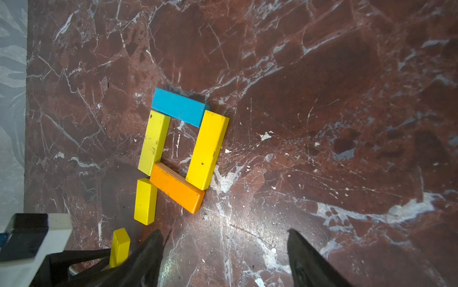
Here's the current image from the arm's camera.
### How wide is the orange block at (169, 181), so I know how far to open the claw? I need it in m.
Around 0.032 meters, I'd say.

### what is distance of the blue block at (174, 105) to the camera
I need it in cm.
Maybe 22.2 centimeters.

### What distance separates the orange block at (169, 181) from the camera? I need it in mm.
227 millimeters or so.

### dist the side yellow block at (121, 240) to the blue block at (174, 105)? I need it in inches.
Approximately 8.1 inches.

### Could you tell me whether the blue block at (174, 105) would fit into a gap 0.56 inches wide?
no

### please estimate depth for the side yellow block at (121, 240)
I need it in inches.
9.5 inches or so.

